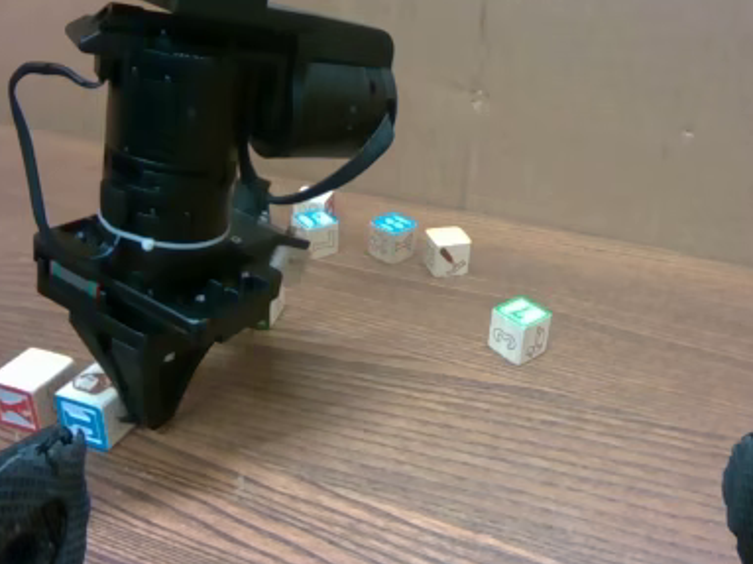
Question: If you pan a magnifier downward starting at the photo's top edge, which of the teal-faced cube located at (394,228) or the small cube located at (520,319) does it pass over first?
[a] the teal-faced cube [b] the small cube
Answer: a

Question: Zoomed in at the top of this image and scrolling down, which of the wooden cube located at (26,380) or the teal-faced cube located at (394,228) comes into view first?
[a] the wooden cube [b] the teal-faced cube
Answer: b

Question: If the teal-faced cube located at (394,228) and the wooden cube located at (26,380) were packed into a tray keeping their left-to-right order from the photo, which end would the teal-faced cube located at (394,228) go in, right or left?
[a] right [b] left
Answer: a

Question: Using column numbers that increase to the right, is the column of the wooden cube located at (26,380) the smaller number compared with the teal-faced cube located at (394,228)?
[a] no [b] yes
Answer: b

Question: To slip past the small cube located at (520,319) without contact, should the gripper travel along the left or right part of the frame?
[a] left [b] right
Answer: a

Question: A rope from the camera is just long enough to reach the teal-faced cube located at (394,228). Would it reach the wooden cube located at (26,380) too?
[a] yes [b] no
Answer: a

